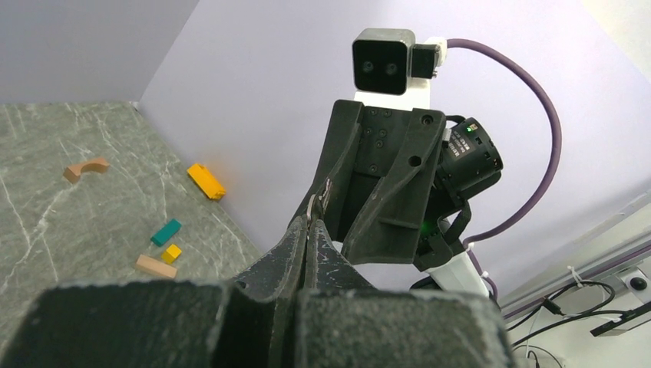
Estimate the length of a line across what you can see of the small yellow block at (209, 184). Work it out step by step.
Real span ≈ 10.9 cm
Endpoints: (192, 166), (220, 197)
Apparent span = √((220 − 192)² + (197 − 166)²) = 42 px
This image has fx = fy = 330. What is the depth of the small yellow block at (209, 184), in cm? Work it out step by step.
Depth = focal length × real span ÷ apparent span = 330 × 10.9 ÷ 42 = 85.6 cm
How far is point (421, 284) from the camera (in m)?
0.533
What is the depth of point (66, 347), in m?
0.030
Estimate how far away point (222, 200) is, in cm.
92.3
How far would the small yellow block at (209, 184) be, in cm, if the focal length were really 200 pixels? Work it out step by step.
Depth = focal length × real span ÷ apparent span = 200 × 10.9 ÷ 42 = 51.9 cm
